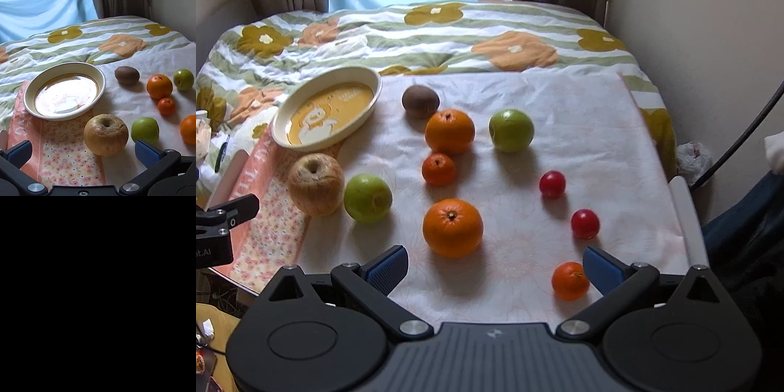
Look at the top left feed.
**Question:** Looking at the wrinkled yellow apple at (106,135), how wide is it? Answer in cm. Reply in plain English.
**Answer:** The width across the wrinkled yellow apple at (106,135) works out to 6.9 cm.

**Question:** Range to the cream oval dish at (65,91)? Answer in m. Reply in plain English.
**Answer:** The camera is separated from the cream oval dish at (65,91) by 0.400 m.

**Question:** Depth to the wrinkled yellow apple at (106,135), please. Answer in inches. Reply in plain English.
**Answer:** The estimated depth of the wrinkled yellow apple at (106,135) from the camera is 9.1 in.

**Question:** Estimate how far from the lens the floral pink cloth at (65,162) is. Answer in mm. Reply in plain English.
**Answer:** From the lens, the floral pink cloth at (65,162) is about 274 mm away.

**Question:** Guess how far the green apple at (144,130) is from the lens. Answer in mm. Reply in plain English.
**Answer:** The z-distance from the camera to the green apple at (144,130) is 243 mm.

